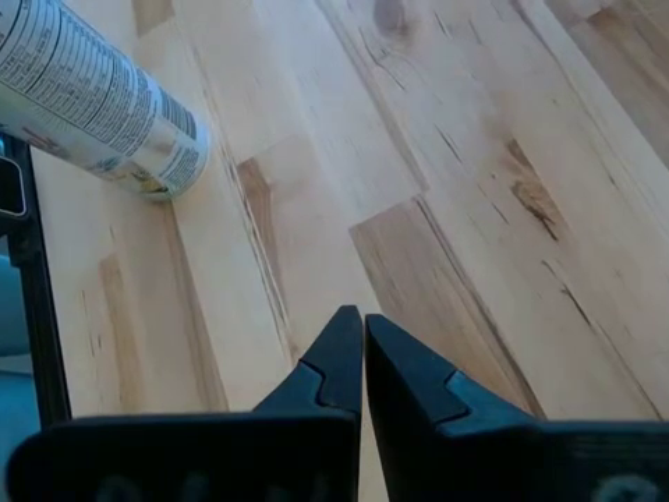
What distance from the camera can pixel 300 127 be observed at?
24.6cm

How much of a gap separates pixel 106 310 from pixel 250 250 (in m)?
0.096

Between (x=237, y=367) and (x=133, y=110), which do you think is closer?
(x=133, y=110)

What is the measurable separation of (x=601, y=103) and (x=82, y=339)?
294mm

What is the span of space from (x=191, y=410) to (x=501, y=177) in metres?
0.188

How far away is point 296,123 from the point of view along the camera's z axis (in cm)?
24.8

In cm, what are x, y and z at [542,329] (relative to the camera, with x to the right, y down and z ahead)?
(8.6, 3.2, 18.7)

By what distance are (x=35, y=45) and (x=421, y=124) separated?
16.4 centimetres

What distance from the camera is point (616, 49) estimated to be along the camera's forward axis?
0.204 metres

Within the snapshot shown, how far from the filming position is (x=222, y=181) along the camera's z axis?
0.254 m

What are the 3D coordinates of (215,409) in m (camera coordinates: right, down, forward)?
(-0.059, 0.078, 0.223)

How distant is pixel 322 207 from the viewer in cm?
23.1

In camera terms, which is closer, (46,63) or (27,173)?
(46,63)

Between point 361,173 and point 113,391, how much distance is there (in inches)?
6.99

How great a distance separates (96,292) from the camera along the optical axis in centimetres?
26.3

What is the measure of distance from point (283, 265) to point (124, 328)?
101mm

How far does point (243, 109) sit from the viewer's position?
26.1 centimetres

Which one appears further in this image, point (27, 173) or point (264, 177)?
point (27, 173)

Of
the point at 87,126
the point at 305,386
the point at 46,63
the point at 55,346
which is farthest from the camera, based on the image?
the point at 55,346

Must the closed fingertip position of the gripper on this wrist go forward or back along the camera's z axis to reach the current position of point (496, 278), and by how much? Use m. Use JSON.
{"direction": "forward", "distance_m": 0.088}

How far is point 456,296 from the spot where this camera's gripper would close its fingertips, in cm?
10.2

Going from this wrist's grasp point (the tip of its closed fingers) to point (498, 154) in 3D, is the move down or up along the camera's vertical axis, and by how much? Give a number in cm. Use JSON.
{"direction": "up", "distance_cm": 6.3}

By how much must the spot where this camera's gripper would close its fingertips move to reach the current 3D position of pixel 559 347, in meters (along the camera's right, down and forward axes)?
(0.082, 0.021, 0.075)

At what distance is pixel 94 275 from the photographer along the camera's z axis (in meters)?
0.267

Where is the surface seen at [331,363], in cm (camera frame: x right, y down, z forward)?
(-0.1, 1.9, 7.6)

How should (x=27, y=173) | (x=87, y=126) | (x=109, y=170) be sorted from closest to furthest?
(x=87, y=126)
(x=109, y=170)
(x=27, y=173)

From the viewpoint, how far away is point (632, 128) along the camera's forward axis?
0.638ft
